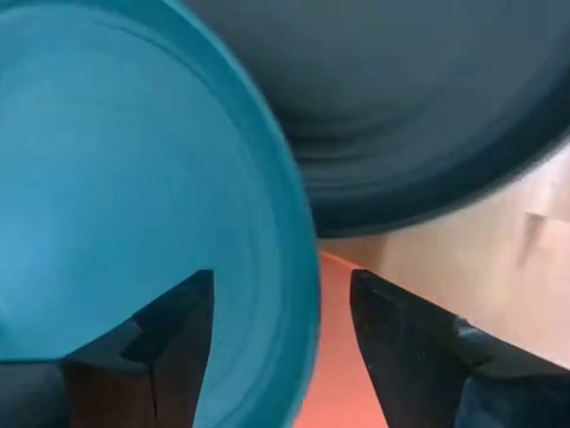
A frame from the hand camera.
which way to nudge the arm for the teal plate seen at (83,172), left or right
left
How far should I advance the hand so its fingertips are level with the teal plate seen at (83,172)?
approximately 4.6 centimetres
